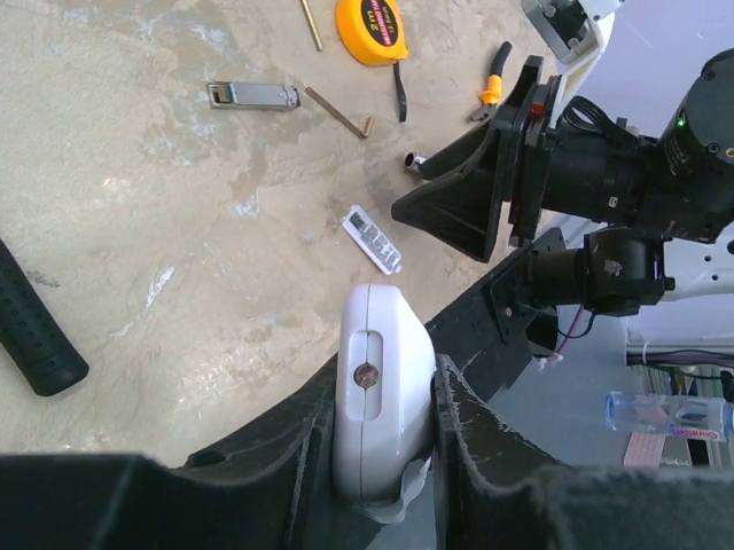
Is point (430, 29) or is point (368, 454) the farther one from the camera?
Point (430, 29)
Which is at a greater distance from the camera, point (466, 448) or point (286, 328)?
Point (286, 328)
which is deeper point (669, 62) or point (240, 367)
Point (669, 62)
What's the depth to point (682, 352) in cm?
74.1 centimetres
